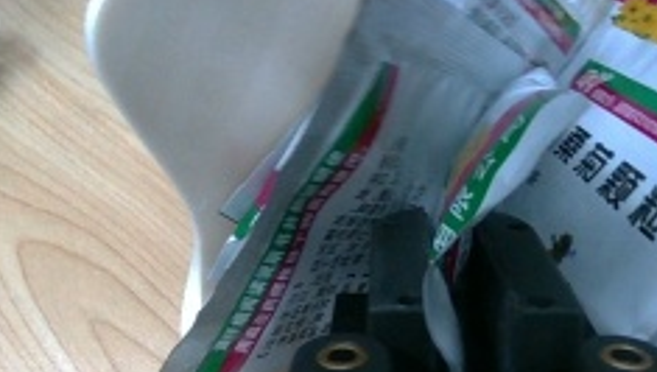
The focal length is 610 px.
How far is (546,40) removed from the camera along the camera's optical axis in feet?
0.39

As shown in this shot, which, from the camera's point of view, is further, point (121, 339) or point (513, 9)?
point (121, 339)

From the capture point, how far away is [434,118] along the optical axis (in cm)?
8.9

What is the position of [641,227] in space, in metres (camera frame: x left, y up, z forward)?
(-0.052, -0.007, 0.096)

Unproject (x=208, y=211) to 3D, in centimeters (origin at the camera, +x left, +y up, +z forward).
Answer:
(1.7, -0.4, 9.2)

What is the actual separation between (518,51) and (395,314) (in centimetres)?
5.0

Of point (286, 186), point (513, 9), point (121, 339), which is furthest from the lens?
point (121, 339)

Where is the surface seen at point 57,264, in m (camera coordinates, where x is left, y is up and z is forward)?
(0.080, -0.024, 0.187)

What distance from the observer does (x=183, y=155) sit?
0.10 meters

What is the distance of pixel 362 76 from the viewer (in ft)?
0.25

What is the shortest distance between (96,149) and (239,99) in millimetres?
124

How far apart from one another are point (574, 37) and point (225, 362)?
95mm

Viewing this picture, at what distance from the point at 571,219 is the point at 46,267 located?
154 millimetres

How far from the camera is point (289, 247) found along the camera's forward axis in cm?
8.8

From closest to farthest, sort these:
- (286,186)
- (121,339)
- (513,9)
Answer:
(286,186) → (513,9) → (121,339)

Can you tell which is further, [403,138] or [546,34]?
[546,34]

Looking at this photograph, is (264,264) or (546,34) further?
(546,34)

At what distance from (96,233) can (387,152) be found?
0.13 m

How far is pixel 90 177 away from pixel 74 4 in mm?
82

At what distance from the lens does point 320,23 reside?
101mm

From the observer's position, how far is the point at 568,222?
0.326ft

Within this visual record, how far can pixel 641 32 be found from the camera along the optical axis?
0.13 meters

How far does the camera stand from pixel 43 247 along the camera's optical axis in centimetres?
19.1
